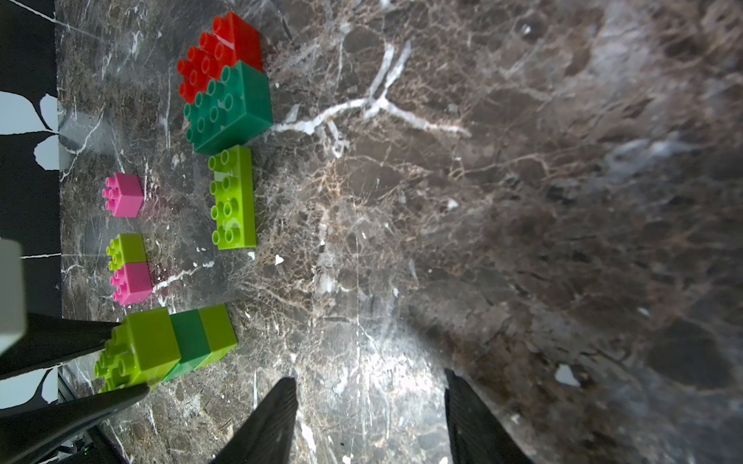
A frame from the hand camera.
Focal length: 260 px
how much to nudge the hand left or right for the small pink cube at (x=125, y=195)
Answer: left: 25.3 centimetres
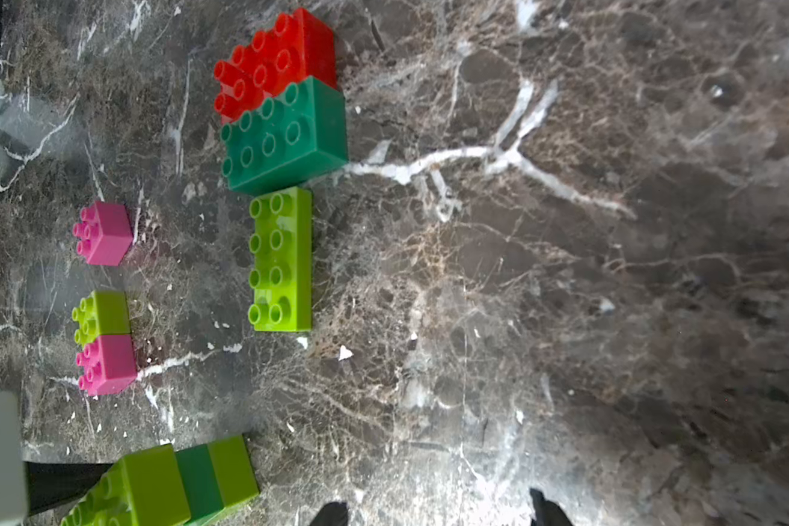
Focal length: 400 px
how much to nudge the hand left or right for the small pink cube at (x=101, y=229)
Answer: left: 23.8 centimetres
